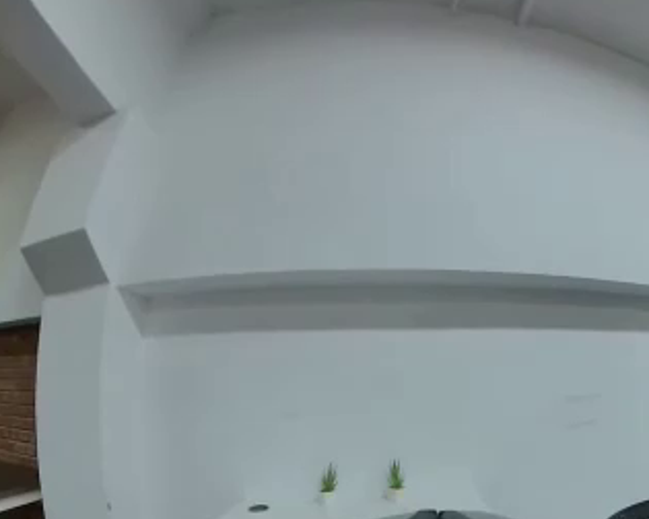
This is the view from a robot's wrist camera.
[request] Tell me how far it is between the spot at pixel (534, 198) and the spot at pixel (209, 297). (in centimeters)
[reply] About 124.9 centimeters, straight-line.
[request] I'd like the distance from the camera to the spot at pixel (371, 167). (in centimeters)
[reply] That's 113.2 centimeters.
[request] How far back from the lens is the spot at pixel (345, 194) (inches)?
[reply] The depth is 43.4 inches.
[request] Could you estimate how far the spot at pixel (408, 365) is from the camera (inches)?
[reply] 38.5 inches.
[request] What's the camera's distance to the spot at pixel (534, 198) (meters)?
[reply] 0.981 meters, roughly.
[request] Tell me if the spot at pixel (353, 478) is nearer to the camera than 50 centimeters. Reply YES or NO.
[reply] NO.
